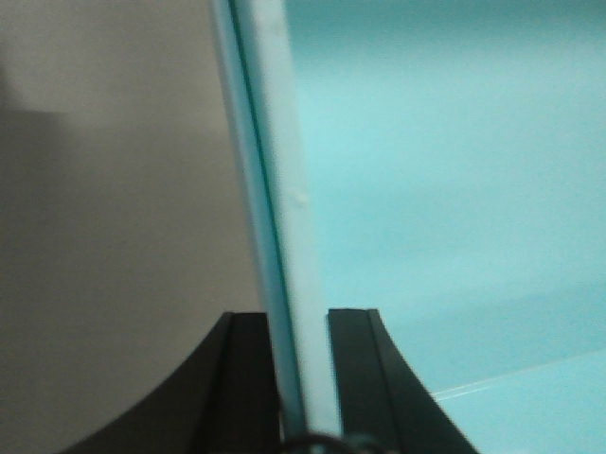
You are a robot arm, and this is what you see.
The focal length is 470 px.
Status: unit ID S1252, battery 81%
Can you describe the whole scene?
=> A pale blue rim runs from the top of the photo down to a pair of dark gripper fingers at the bottom. To the right is the smooth, pale blue inside of what looks like a bin or tub, and to the left is a plain grey-brown surface. The image is quite blurred and nothing else stands out.
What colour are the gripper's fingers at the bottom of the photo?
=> Black
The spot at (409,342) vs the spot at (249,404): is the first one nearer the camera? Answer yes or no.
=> no
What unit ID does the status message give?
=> S1252
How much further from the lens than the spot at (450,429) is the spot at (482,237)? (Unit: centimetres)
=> about 14 cm
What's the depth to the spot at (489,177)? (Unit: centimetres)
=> about 21 cm
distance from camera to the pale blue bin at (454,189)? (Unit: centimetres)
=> about 21 cm
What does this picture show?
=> It shows a close-up, blurry view of the rim of a pale blue container, with dark gripper fingers on either side of it.
